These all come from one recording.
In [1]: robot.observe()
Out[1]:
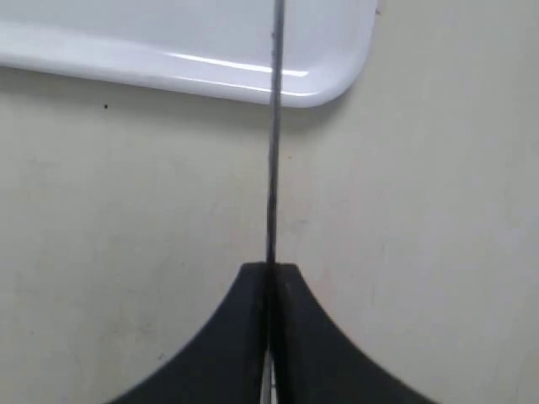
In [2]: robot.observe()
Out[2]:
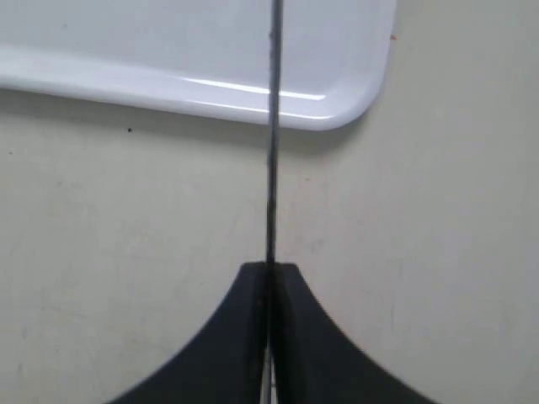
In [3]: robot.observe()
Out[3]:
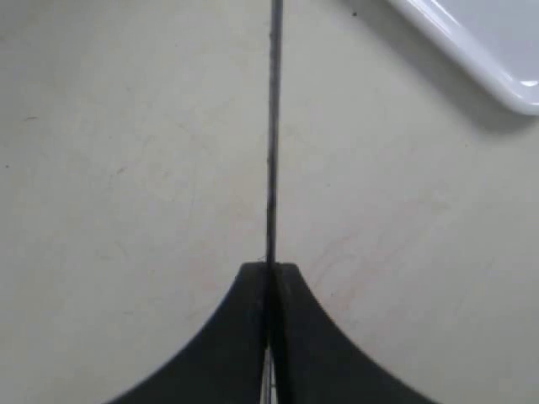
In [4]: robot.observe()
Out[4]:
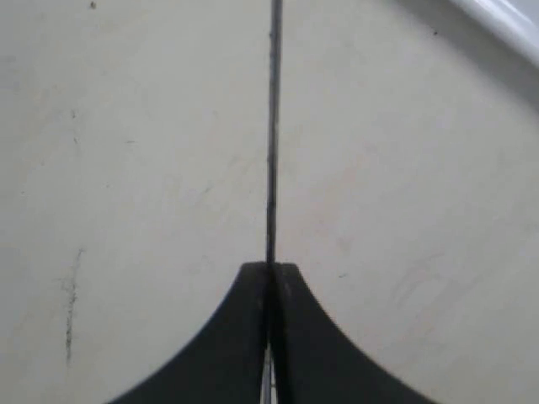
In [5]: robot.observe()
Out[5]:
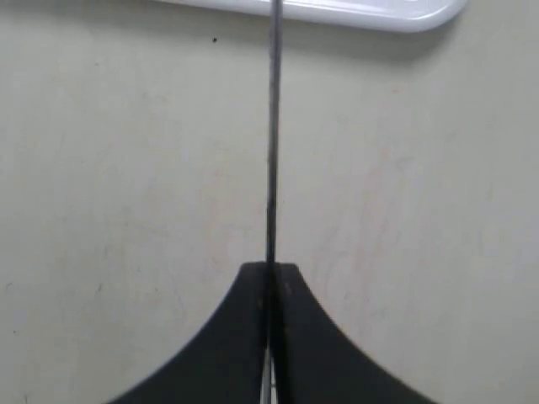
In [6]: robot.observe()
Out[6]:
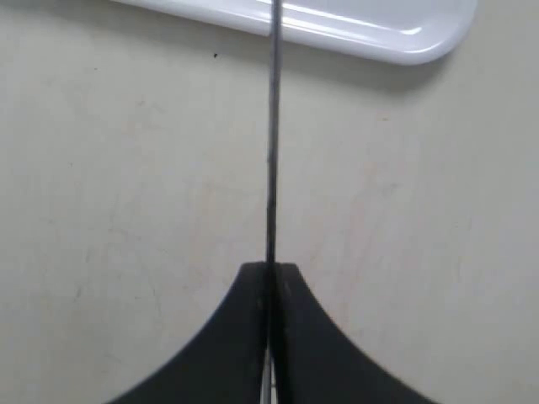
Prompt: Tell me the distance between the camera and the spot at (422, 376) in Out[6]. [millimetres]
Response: approx. 230 millimeters

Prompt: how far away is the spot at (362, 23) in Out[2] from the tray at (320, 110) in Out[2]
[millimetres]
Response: approx. 46 millimeters

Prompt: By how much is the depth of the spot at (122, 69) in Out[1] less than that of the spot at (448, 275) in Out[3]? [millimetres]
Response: 48 millimeters

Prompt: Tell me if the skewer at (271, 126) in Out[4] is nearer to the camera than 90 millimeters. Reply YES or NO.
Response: NO

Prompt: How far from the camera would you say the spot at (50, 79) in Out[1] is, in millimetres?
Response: approx. 193 millimeters

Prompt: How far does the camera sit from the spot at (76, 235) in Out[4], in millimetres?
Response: approx. 216 millimeters

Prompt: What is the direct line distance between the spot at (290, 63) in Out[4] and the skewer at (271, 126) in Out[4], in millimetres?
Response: approx. 32 millimeters

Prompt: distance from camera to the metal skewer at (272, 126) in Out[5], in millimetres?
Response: approx. 207 millimeters

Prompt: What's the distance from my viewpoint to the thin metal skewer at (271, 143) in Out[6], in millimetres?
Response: approx. 210 millimeters

